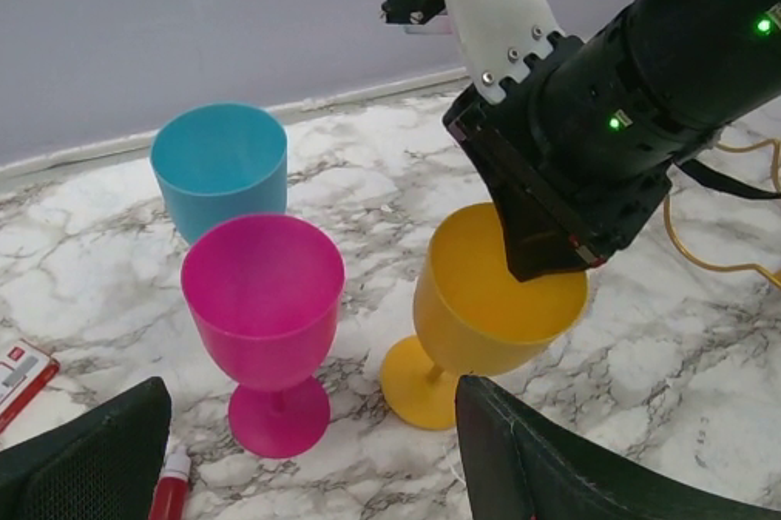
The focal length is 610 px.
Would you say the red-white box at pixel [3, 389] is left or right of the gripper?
Left

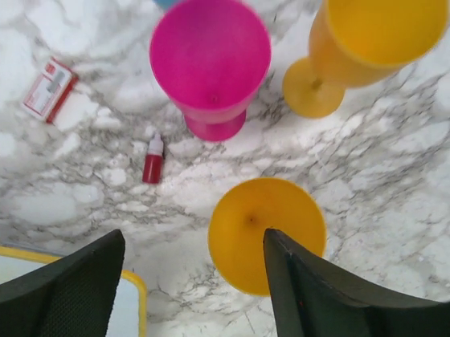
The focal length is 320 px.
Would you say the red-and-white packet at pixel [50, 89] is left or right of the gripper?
Left

